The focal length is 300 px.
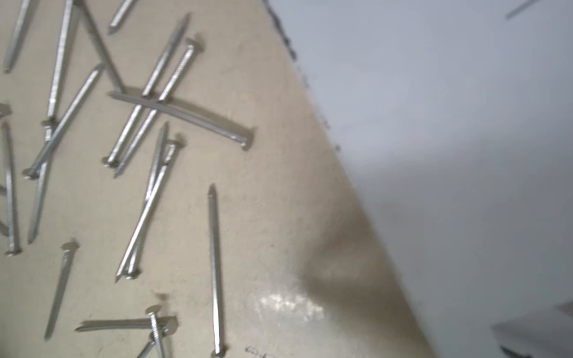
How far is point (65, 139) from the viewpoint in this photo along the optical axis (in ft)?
0.556

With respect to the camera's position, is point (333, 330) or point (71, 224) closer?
point (333, 330)

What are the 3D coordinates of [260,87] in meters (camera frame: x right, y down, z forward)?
(-0.009, -0.033, 0.122)

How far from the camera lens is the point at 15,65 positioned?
0.180 meters

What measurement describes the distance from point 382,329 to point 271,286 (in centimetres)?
4.9

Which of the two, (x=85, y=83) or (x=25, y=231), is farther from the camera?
(x=25, y=231)

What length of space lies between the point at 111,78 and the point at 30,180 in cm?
8.8

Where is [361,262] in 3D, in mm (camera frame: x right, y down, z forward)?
(29, 30, 110)

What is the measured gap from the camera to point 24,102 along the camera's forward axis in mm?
180

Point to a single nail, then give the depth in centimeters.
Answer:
(215,269), 13.5 centimeters

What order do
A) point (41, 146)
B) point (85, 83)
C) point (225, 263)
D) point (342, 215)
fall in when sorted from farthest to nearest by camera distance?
1. point (41, 146)
2. point (85, 83)
3. point (225, 263)
4. point (342, 215)

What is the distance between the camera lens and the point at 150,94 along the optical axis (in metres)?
0.144

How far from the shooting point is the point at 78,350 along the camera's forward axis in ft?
0.599

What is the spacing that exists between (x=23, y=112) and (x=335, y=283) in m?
0.193

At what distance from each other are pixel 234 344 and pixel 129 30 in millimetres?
143

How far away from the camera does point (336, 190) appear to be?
0.368 ft

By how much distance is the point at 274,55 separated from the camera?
4.67 inches

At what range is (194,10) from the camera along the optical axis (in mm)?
132
